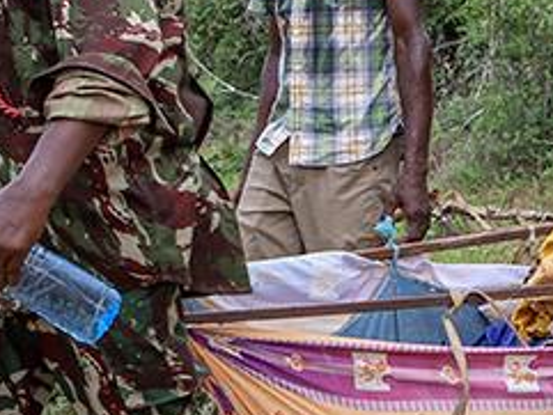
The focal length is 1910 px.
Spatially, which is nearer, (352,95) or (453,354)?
(453,354)

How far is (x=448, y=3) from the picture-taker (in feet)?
32.7

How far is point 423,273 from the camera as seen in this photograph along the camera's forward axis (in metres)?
4.42

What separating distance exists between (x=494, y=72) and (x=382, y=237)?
198 inches

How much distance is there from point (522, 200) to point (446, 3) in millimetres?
1362

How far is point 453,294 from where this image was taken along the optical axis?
3979 mm

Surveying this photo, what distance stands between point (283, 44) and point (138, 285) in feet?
6.90

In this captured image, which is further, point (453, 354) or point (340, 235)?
point (340, 235)

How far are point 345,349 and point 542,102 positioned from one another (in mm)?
5891

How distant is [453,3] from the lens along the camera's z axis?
392 inches

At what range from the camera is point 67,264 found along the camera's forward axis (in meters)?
3.29

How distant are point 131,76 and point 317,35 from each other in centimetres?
219

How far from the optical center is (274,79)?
17.9 feet

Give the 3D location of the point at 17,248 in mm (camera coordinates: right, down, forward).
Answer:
(-397, 62, 3039)

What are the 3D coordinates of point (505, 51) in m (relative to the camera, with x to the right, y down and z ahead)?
(1.15, -0.78, 9.52)

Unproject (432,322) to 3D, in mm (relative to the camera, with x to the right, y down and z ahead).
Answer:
(348, 256, 4270)

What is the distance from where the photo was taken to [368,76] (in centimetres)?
521

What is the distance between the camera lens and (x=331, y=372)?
3.81 metres

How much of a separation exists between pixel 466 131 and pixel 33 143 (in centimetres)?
661

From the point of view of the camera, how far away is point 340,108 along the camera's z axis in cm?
522
